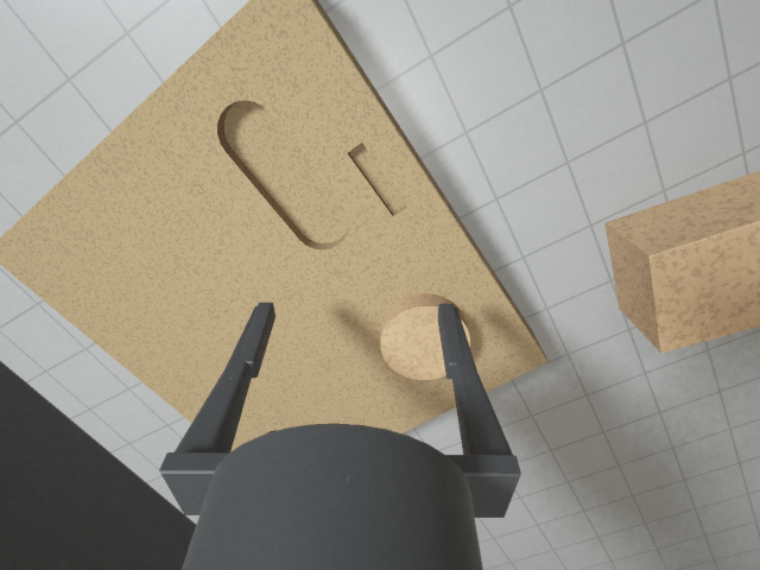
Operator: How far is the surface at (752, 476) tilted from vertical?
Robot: about 90°
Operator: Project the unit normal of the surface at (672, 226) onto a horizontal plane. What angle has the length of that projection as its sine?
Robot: about 90°
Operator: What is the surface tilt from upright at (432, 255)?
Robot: about 90°
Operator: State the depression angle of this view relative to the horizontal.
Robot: about 63°
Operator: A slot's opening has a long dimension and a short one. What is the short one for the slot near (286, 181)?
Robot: about 3 centimetres
